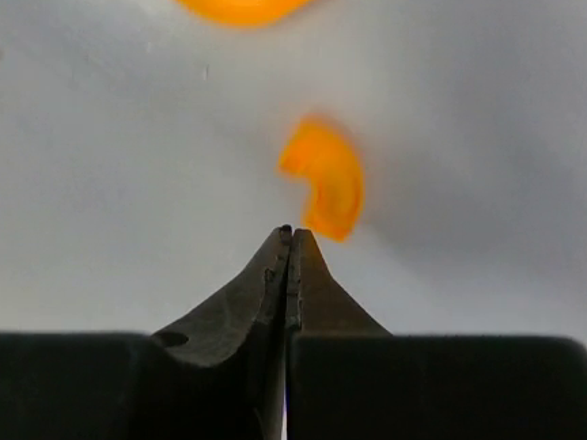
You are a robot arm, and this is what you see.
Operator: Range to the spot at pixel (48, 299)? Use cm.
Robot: 21.6 centimetres, roughly.
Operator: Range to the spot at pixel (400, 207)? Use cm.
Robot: 17.5 centimetres, roughly.
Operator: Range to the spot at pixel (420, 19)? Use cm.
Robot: 14.1 centimetres, roughly.
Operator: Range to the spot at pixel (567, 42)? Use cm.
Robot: 14.0 centimetres, roughly.
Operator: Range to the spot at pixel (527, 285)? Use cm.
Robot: 18.9 centimetres, roughly.
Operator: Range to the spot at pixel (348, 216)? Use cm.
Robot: 17.4 centimetres, roughly.
